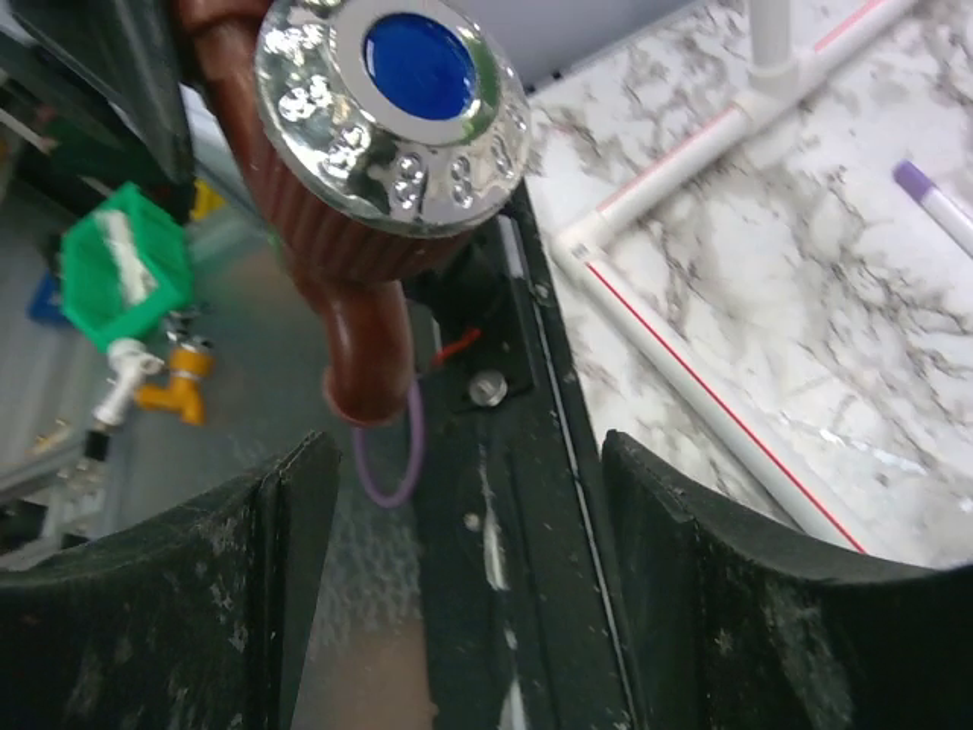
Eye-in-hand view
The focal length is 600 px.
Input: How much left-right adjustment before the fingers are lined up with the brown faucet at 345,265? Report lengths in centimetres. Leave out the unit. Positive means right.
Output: -1.6
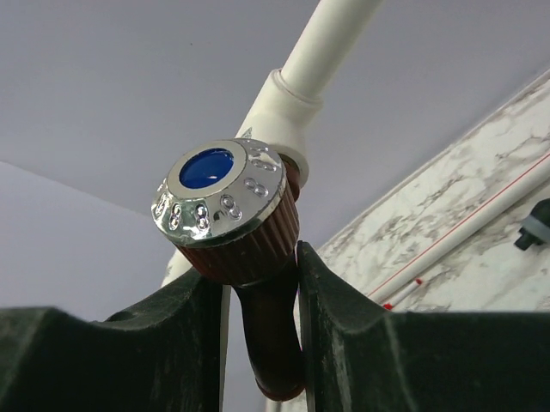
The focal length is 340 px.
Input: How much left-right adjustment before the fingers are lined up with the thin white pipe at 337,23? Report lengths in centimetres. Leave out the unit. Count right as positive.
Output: 3.2
